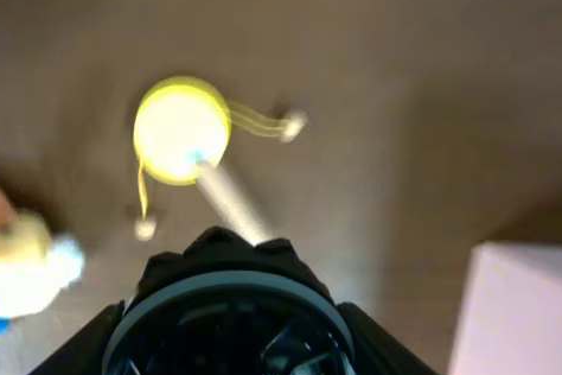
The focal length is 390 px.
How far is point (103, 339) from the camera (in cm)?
7.5
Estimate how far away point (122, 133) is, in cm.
21.7
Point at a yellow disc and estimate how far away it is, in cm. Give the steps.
Location: (181, 127)
Edge pixels: (182, 77), (182, 184)
Span in the image = 184 - 77 = 107 px
Physical span ~ 6.0 cm
Distance = focal length * physical span / span in the image = 390 * 6.0 / 107 = 21.9 cm
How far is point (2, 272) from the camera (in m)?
0.177
